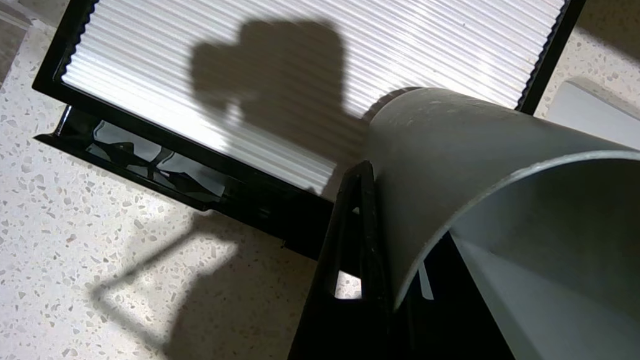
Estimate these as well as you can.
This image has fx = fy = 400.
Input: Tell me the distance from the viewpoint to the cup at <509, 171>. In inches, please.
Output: around 3.0 inches
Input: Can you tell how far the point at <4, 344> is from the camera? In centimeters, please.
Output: around 25.6 centimeters
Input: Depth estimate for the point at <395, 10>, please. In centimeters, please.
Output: around 18.9 centimeters
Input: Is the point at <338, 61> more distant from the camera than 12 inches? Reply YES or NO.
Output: NO
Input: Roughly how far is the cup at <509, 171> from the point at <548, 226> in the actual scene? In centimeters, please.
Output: around 9.0 centimeters
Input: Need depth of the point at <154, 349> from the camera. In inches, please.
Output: around 10.2 inches
